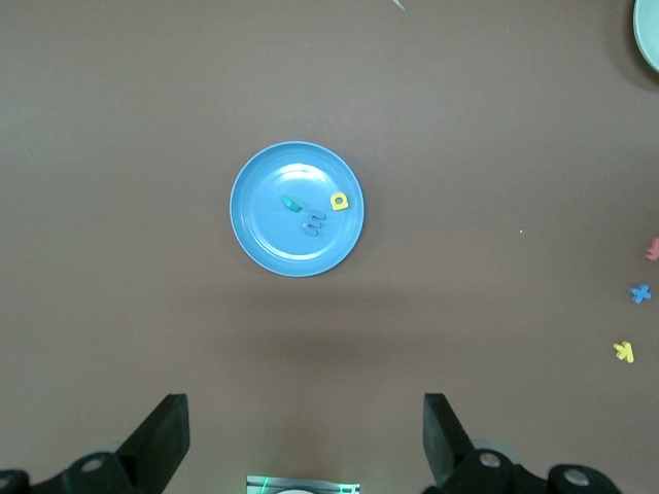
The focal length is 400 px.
Does point column 274, row 51 appear deeper in the image than point column 34, row 364? Return JSON. -> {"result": false}
is the blue plate at column 269, row 232 closer than 10 inches to the camera
Return JSON. -> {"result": false}
I want to know how far point column 206, row 371 is from the camera. Give it in inches. Return JSON. -> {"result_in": 25.6}
Report the depth value at point column 391, row 437. Give it in inches. Return JSON. -> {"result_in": 25.7}
What's the range from the camera to point column 159, row 231, in inches? Return JSON. -> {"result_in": 24.4}
Let me know the depth of point column 599, row 184. Give it in inches. Return JSON. -> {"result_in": 22.9}
